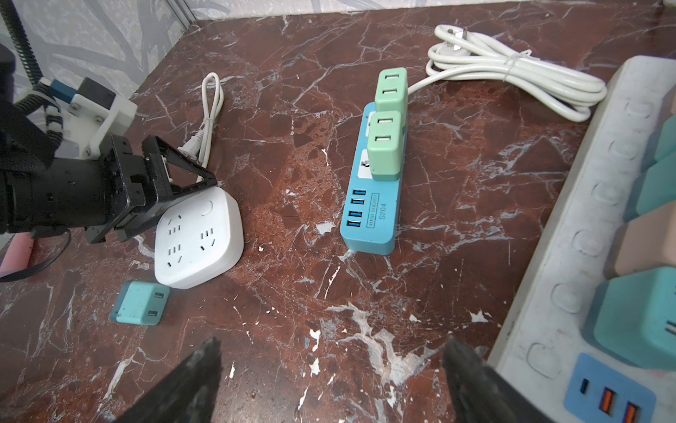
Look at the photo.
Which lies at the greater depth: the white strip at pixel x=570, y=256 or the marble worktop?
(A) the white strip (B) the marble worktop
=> B
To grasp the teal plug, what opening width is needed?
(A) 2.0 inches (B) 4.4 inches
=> A
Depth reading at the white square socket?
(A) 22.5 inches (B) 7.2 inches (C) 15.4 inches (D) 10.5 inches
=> D
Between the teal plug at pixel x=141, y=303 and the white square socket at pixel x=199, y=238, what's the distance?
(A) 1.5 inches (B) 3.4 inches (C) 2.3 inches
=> B
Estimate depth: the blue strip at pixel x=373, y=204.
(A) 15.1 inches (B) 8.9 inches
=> B
